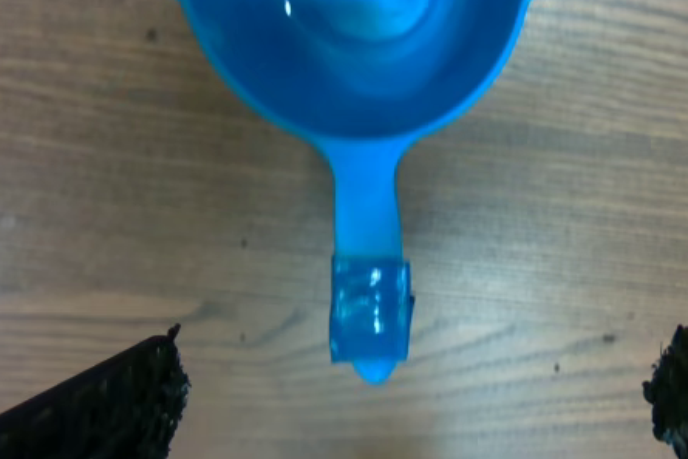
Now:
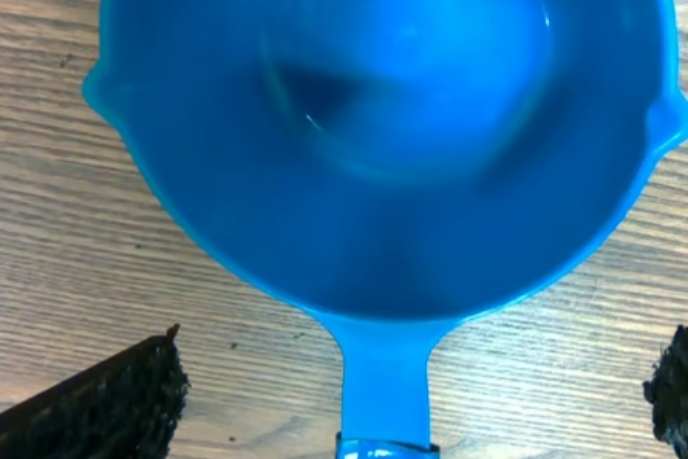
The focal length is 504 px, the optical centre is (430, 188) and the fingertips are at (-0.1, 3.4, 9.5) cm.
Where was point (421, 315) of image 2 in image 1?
[389, 136]
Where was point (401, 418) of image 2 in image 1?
[381, 231]
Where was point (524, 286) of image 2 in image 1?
[455, 104]
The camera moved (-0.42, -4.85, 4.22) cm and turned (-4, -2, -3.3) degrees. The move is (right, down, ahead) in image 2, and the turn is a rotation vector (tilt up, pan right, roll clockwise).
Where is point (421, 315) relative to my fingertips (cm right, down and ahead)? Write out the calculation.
Match in image 1: (389, 136)
Lens distortion: small
Corrected for the turn = (389, 136) rotated by (4, 2, 3.3) degrees = (410, 98)
Disparity in y = 98 - 315 = -217 px
Pixels from centre = 98 - 188 = -90 px
Depth = (focal length * move down - pixels from centre * move ahead) / disparity = (504 * (-4.85) - (-90) * 4.22) / (-217) = (-2444.4 - (-379.8)) / (-217) = -2064.6 / (-217) = 9.5 cm
Right of the camera = (x - centre x) * depth / focal length = (421 - 430) * 9.5 / 504 = -0.2 cm
Down from the camera = (y - centre y) * depth / focal length = (315 - 188) * 9.5 / 504 = 2.4 cm
Offset = (right, down, depth) - fingertips = (-0.2, 2.4, 9.5) - (-0.1, 3.4, 9.5) = (-0.1, -1.0, 0.0) cm
Between the fingers? yes
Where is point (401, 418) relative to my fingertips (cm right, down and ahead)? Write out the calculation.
Match in image 1: (381, 231)
Lens distortion: small
Corrected for the turn = (381, 231) rotated by (4, 2, 3.3) degrees = (397, 193)
Disparity in y = 193 - 418 = -225 px
Pixels from centre = 193 - 188 = 5 px
Depth = (focal length * move down - pixels from centre * move ahead) / disparity = (504 * (-4.85) - 5 * 4.22) / (-225) = (-2444.4 - 21.1) / (-225) = -2465.5 / (-225) = 11.0 cm
Right of the camera = (x - centre x) * depth / focal length = (401 - 430) * 11.0 / 504 = -0.6 cm
Down from the camera = (y - centre y) * depth / focal length = (418 - 188) * 11.0 / 504 = 5.0 cm
Offset = (right, down, depth) - fingertips = (-0.6, 5.0, 11.0) - (-0.1, 3.4, 9.5) = (-0.5, 1.6, 1.5) cm
Between the fingers? no
